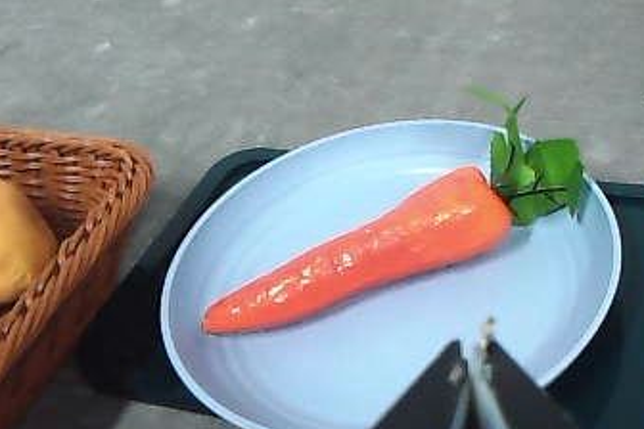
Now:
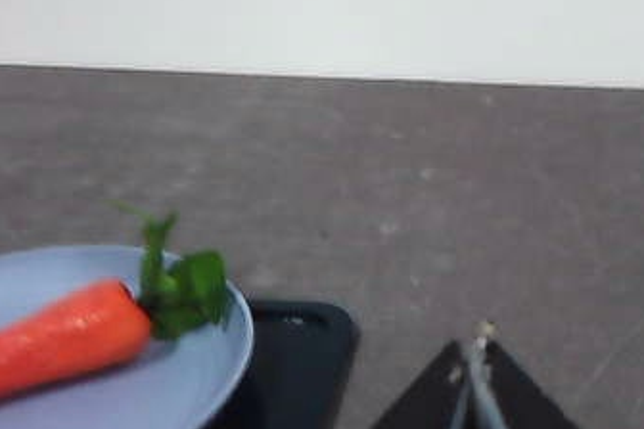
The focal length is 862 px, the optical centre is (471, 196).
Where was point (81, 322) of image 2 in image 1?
[449, 215]
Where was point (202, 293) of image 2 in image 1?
[556, 182]
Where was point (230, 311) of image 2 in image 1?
[586, 201]
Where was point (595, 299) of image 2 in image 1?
out of view
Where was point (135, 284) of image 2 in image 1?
[487, 167]
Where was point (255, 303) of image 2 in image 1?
[601, 184]
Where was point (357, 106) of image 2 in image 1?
out of view
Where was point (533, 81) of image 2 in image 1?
out of view
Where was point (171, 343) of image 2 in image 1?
[524, 230]
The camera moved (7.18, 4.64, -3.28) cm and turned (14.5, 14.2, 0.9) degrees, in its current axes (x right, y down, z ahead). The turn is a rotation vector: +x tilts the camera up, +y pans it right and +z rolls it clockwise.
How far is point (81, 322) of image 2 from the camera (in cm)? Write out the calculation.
In image 1: (449, 215)
Lens distortion: small
With the camera's turn undone = (449, 215) rotated by (-14.5, -14.2, -0.9) degrees = (225, 448)
Parallax in x = 225 - 81 = 144 px
Pixels from centre = 225 - 471 = -246 px
Depth = (focal length × move right - pixels from centre × move ahead) / parallax = (862 × 7.18 - (-246) × (-3.28)) / 144 = (6189.16 - 806.88) / 144 = 5382.28 / 144 = 37.4 cm
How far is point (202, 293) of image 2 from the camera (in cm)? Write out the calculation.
In image 1: (556, 182)
Lens distortion: small
With the camera's turn undone = (556, 182) rotated by (-14.5, -14.2, -0.9) degrees = (341, 406)
Parallax in x = 341 - 202 = 139 px
Pixels from centre = 341 - 471 = -130 px
Depth = (focal length × move right - pixels from centre × move ahead) / parallax = (862 × 7.18 - (-130) × (-3.28)) / 139 = (6189.16 - 426.4) / 139 = 5762.76 / 139 = 41.5 cm
